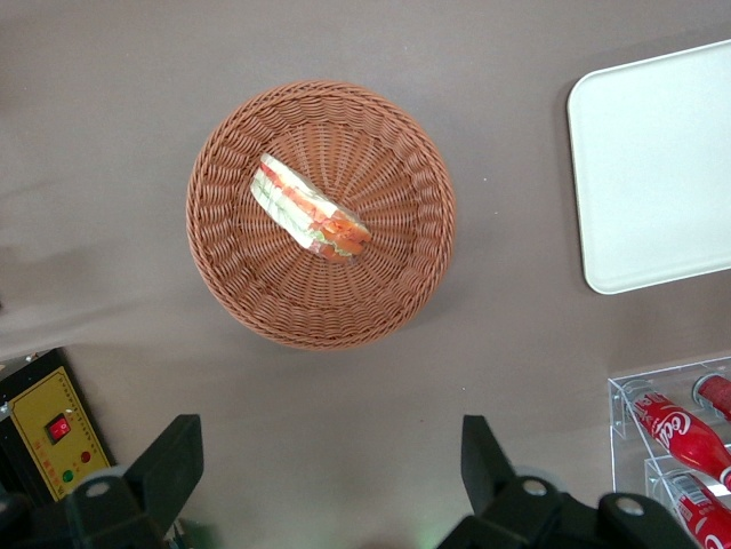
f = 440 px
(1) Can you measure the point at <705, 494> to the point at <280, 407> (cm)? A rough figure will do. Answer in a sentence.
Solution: The direct distance between the point at <705, 494> and the point at <280, 407> works out to 52 centimetres.
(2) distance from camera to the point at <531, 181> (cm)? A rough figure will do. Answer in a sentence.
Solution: The point at <531, 181> is at a depth of 53 centimetres.
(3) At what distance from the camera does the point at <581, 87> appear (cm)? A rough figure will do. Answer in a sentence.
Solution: The point at <581, 87> sits 50 centimetres from the camera.
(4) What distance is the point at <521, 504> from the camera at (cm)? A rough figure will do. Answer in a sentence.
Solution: The point at <521, 504> has a depth from the camera of 10 centimetres.
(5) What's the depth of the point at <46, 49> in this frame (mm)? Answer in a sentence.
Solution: The z-distance from the camera to the point at <46, 49> is 486 millimetres.
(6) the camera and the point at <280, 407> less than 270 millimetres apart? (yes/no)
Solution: no
